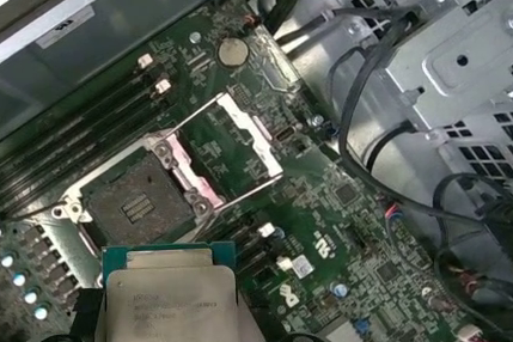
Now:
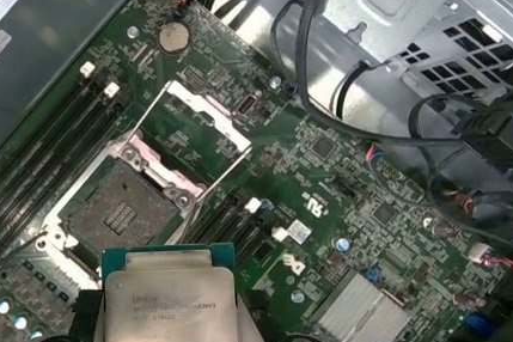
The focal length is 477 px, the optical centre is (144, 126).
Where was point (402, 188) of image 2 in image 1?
[411, 252]
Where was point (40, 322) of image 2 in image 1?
[36, 284]
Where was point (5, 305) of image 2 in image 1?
[9, 259]
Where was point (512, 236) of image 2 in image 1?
[507, 326]
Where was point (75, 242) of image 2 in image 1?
[90, 219]
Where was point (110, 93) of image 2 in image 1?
[161, 89]
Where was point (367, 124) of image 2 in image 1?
[393, 183]
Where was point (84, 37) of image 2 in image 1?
[149, 30]
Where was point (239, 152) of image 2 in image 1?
[268, 176]
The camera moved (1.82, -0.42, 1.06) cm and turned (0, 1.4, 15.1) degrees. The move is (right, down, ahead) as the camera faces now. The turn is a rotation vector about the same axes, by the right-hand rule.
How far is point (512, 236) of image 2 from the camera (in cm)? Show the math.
In image 1: (507, 326)
Lens distortion: too large to triangulate
Estimated depth ≈ 30.2 cm
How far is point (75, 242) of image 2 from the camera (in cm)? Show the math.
In image 1: (90, 219)
Lens distortion: small
Without the rotation = (90, 219) rotated by (0, -1.4, -15.1) degrees = (104, 232)
Shift in x = 104 - 75 = 29 px
Pixels from centre = 104 - 144 = -40 px
Depth = (focal length × move right - pixels from centre × move ahead) / shift = (477 × 1.82 - (-40) × 1.06) / 29 = (868.14 - (-42.4)) / 29 = 910.54 / 29 = 31.4 cm
